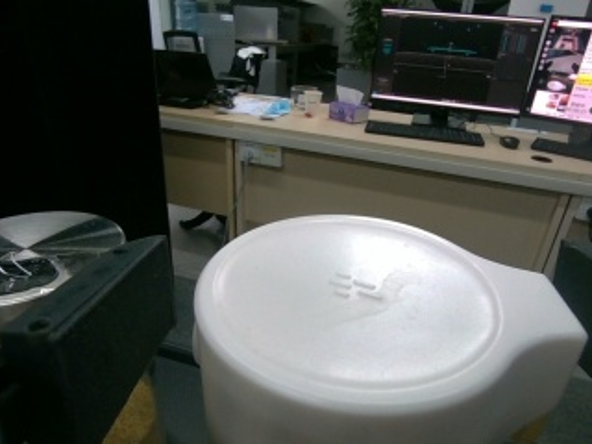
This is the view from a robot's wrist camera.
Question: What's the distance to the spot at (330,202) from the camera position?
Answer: 1.56 m

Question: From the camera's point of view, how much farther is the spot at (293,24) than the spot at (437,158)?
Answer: 2.17 m

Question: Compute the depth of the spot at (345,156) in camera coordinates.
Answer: 1.46 m

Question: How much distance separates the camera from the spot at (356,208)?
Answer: 1.52 m

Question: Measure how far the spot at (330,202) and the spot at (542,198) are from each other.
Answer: 0.74 m

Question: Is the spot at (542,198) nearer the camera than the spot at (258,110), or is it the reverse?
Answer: the spot at (542,198)

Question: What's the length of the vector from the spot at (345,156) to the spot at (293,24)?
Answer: 2.53 m

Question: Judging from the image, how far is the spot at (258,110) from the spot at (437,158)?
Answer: 0.79 m

